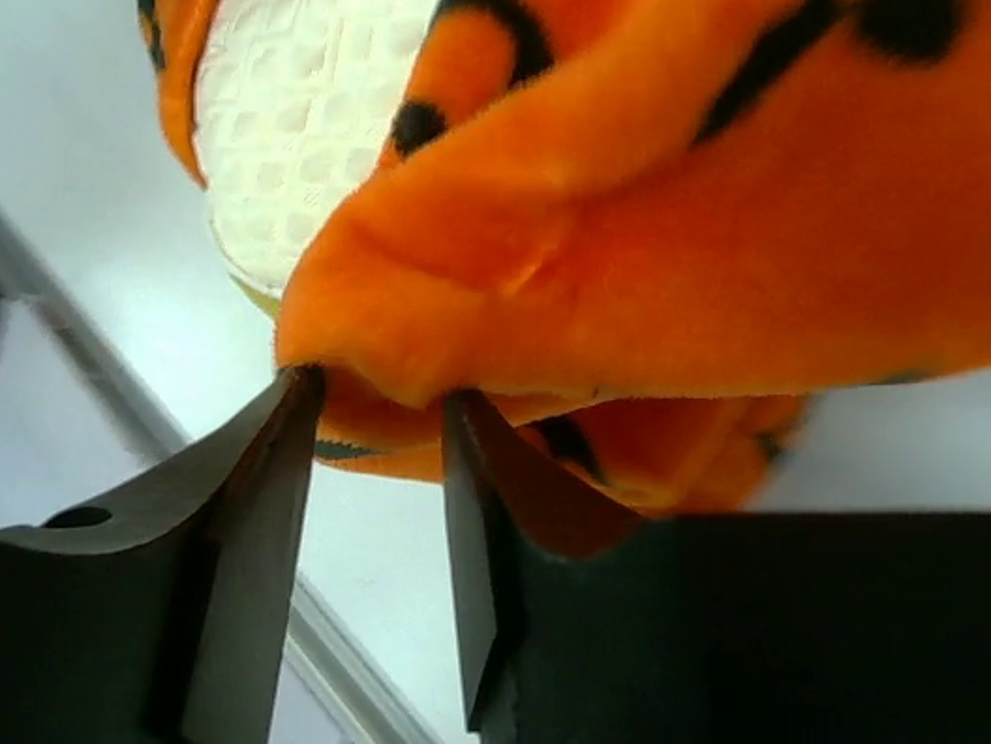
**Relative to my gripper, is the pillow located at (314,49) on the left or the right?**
Left.

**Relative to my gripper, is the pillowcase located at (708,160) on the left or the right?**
Right.

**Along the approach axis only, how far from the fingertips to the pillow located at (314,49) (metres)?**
0.081 m.

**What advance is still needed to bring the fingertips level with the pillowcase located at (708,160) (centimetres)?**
1.6 cm.

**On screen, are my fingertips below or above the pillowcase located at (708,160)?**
Below.

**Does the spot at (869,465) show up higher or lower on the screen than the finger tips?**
Lower.

